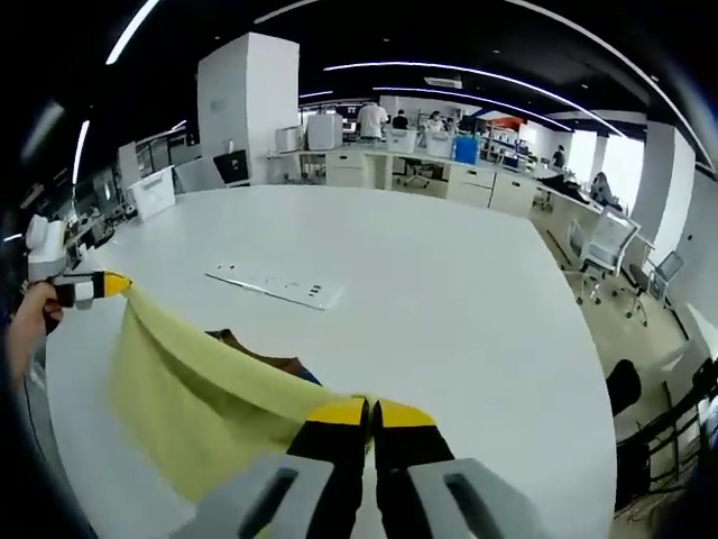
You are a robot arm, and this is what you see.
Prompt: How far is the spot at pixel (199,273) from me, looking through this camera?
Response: Around 0.398 m.

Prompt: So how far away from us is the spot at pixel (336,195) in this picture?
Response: Around 0.742 m.

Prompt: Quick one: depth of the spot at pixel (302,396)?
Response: Around 0.125 m.

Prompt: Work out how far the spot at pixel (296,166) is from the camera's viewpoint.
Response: Around 2.589 m.

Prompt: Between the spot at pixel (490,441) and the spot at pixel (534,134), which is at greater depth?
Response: The spot at pixel (534,134).

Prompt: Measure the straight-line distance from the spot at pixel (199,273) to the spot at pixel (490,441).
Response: Around 0.553 m.

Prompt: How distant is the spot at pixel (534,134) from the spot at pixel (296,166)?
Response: Around 5.196 m.

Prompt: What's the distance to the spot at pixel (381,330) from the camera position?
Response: Around 0.299 m.

